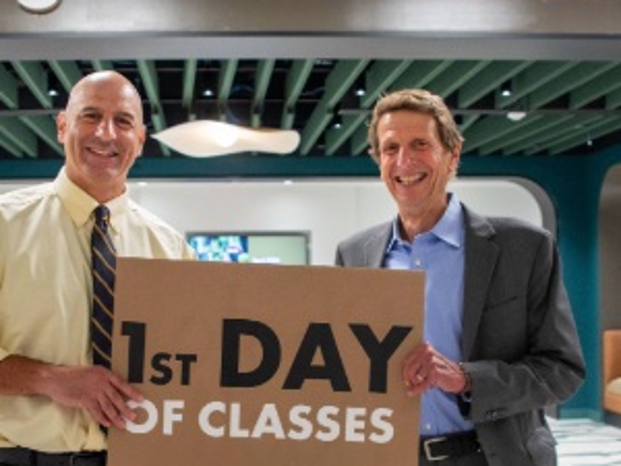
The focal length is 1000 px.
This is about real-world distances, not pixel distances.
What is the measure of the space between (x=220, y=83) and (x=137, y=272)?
6.05 m

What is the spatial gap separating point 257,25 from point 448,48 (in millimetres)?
873

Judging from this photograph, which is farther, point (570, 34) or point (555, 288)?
point (570, 34)

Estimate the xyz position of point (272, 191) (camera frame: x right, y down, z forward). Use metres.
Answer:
(-0.57, -0.61, 14.65)

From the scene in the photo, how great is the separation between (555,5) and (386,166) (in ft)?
7.88

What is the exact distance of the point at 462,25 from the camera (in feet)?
13.5

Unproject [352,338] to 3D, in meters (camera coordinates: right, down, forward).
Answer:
(0.08, 0.19, 1.82)

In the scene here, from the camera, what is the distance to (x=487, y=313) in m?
2.05

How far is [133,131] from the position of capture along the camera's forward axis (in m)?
1.94

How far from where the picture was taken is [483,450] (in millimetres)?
1998

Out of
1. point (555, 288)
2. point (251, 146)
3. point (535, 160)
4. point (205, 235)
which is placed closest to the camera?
point (555, 288)

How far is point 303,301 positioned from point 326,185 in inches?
508

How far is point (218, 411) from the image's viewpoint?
5.88 feet

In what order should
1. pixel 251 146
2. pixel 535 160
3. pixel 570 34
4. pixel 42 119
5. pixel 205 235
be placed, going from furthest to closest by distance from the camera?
1. pixel 205 235
2. pixel 535 160
3. pixel 42 119
4. pixel 251 146
5. pixel 570 34

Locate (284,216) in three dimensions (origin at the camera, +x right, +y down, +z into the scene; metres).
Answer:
(-0.39, -0.24, 14.69)

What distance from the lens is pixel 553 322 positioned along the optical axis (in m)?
2.06

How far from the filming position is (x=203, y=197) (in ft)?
47.7

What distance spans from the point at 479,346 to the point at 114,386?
2.49 feet

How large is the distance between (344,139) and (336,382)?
30.6ft

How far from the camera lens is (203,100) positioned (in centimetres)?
909

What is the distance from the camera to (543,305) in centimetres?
208

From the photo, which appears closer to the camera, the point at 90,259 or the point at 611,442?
the point at 90,259
